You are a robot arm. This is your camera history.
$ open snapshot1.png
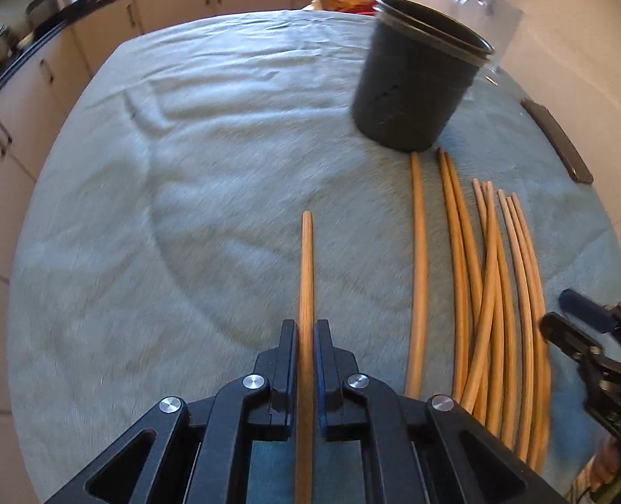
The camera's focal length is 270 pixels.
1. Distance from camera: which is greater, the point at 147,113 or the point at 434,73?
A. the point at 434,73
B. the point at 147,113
B
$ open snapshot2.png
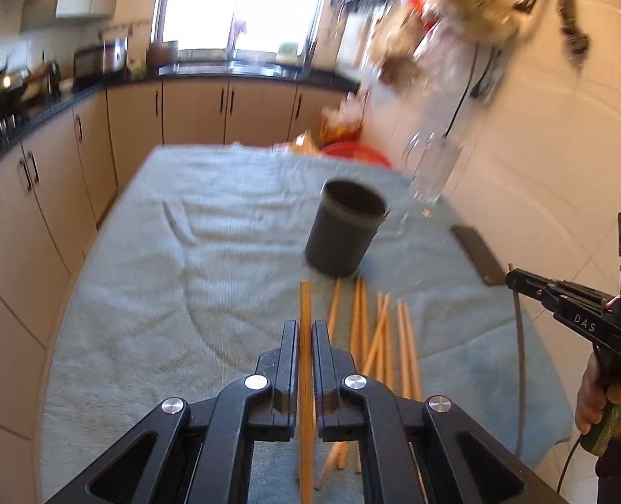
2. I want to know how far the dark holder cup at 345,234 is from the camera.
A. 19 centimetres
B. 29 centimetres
B
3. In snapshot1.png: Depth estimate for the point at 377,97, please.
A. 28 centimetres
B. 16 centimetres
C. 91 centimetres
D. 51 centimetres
B
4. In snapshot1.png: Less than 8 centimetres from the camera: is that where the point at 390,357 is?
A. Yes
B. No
B
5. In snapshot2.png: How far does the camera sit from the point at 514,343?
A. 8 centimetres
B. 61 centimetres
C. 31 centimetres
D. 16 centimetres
C
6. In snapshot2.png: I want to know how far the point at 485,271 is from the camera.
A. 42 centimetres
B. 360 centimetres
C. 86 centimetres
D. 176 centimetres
A
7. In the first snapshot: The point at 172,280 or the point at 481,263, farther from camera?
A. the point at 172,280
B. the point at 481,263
B
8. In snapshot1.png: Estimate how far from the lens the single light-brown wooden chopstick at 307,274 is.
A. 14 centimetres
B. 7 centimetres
A
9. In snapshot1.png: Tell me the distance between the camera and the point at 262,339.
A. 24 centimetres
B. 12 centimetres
B
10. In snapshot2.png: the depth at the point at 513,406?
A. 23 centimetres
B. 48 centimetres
A
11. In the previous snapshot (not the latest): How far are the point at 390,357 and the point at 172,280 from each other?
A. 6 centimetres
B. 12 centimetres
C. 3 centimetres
B
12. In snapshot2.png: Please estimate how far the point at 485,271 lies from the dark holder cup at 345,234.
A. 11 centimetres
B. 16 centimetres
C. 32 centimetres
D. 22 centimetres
C
